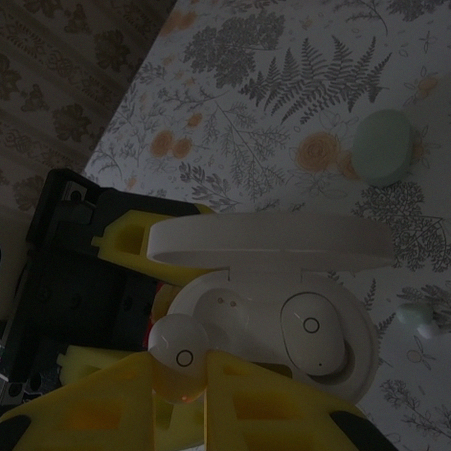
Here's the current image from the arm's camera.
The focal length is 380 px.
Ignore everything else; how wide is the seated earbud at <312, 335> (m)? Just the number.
0.015
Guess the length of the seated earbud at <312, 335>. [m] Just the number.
0.021
